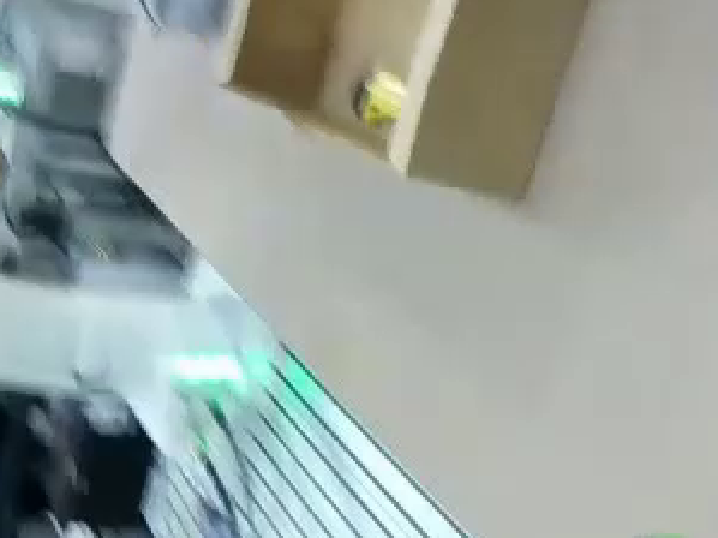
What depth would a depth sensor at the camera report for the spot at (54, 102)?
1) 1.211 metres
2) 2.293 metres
2) 2.293 metres
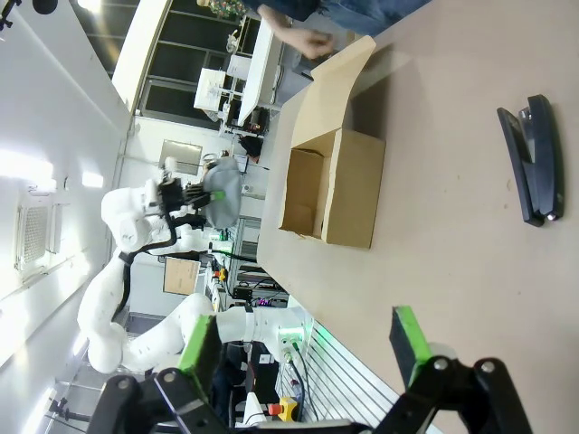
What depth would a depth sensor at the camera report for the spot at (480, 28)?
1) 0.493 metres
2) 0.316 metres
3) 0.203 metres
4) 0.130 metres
2) 0.316 metres
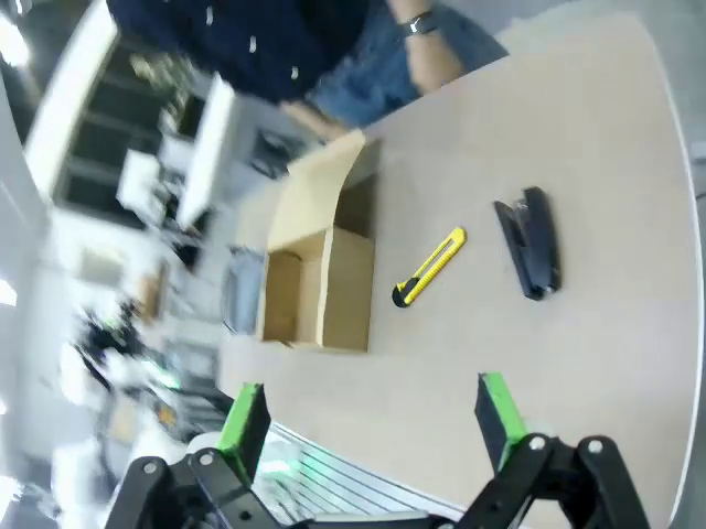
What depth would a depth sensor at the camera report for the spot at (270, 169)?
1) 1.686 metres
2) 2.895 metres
2) 2.895 metres
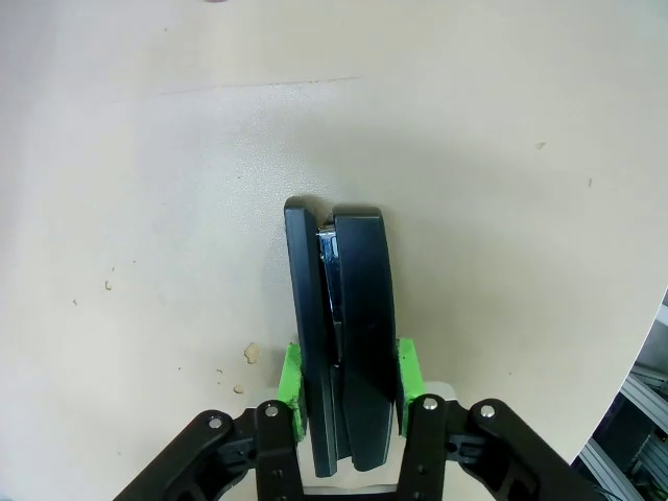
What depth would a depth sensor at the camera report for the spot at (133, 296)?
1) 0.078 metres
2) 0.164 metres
2) 0.164 metres
